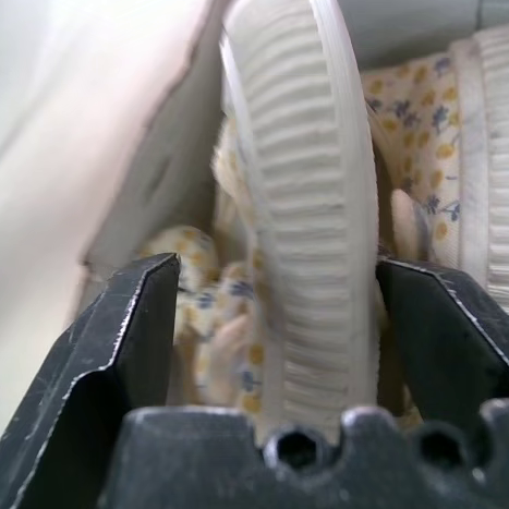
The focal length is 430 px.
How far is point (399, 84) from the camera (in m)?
0.130
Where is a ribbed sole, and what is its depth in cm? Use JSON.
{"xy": [292, 75], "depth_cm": 8.9}
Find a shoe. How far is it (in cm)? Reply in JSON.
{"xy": [472, 121], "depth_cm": 10.8}
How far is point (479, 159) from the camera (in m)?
0.104
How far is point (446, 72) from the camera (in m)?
0.117
